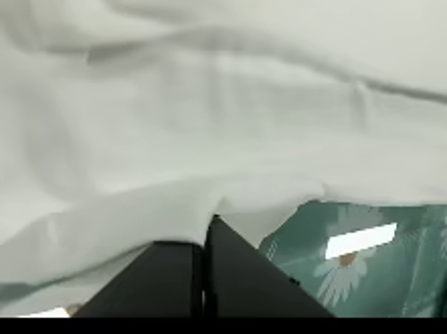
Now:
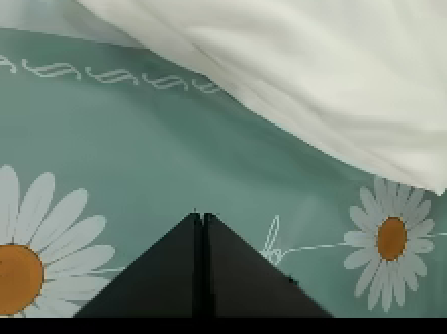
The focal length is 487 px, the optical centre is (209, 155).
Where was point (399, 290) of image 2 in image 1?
[350, 283]
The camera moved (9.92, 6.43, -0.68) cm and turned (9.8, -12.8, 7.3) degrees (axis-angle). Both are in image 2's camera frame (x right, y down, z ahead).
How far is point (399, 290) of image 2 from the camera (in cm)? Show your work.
Match in image 1: (350, 283)
Lens distortion: small
With the camera's turn undone = (350, 283) rotated by (-9.8, 12.8, -7.3) degrees = (517, 366)
Parallax in x = 517 - 399 = 118 px
Pixels from centre = 517 - 209 = 308 px
Depth = (focal length · move right - pixels from centre · move ahead) / parallax = (487 · 9.92 - 308 · (-0.68)) / 118 = (4831.04 - (-209.44)) / 118 = 5040.48 / 118 = 42.7 cm
